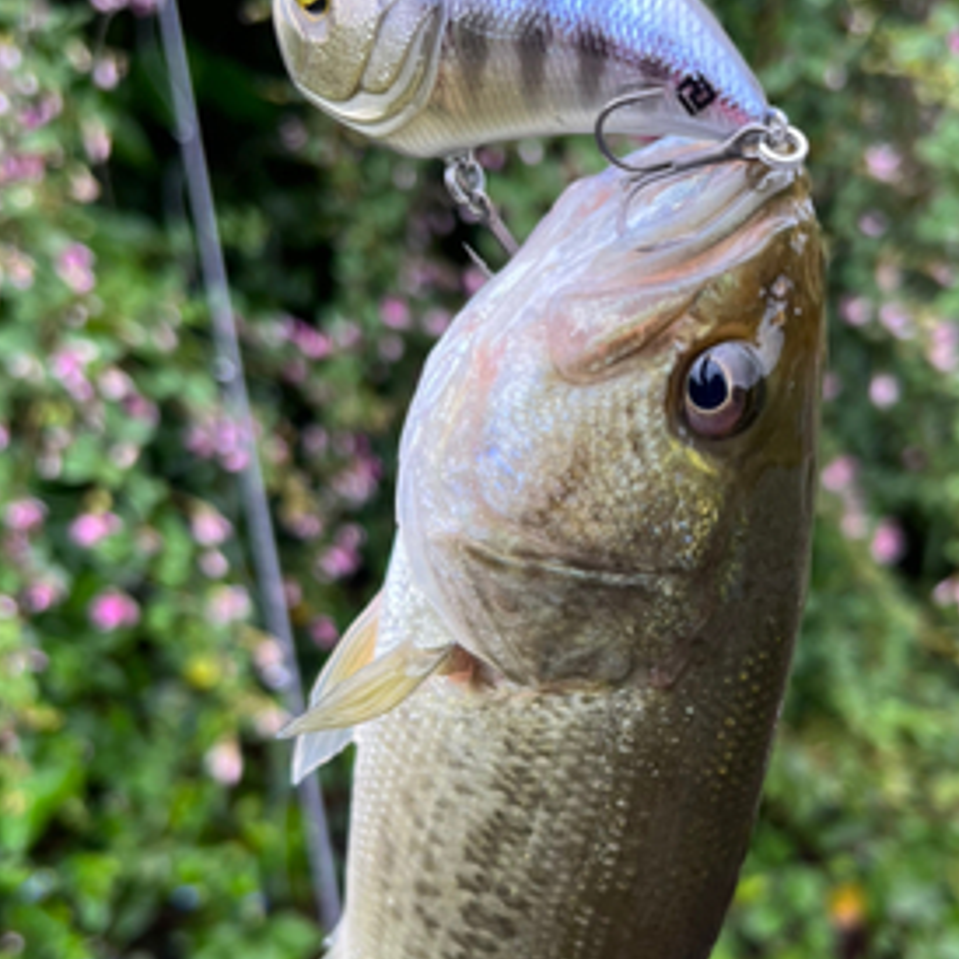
The straight-line distance between the minnow lure at pixel (x=512, y=36) and the treble hook at pixel (x=736, y=145) is twenty-eight millimetres.
Judging from the image, the treble hook at pixel (x=736, y=145) is about twenty-five millimetres long.
The distance between the camera and the treble hook at pixel (x=736, y=145) comes out to one hundred sixty-eight millimetres.
